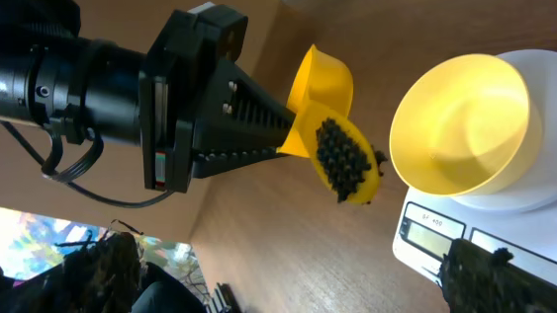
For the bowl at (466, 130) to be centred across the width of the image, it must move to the left.
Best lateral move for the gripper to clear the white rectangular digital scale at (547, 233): left.
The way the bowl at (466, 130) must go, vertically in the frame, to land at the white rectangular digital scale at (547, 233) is down.
